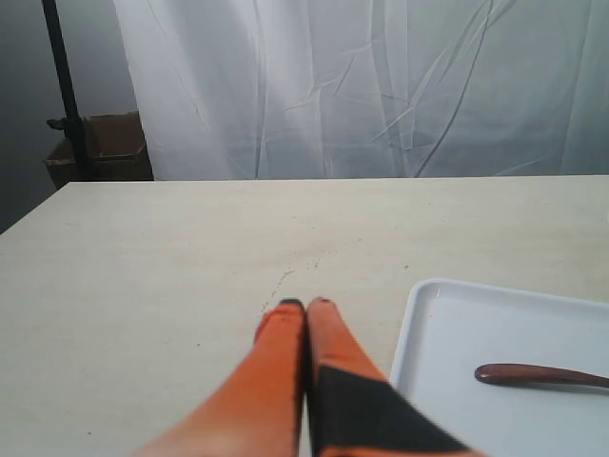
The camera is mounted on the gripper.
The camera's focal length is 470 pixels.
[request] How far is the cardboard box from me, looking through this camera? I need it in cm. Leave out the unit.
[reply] 108.1
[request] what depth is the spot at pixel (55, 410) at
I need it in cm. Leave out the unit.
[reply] 36.4
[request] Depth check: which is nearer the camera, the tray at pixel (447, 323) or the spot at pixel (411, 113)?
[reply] tray at pixel (447, 323)
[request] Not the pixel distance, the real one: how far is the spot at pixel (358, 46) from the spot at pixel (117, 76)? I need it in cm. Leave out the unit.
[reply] 62.4
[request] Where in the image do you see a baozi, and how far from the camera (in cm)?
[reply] no baozi in this image
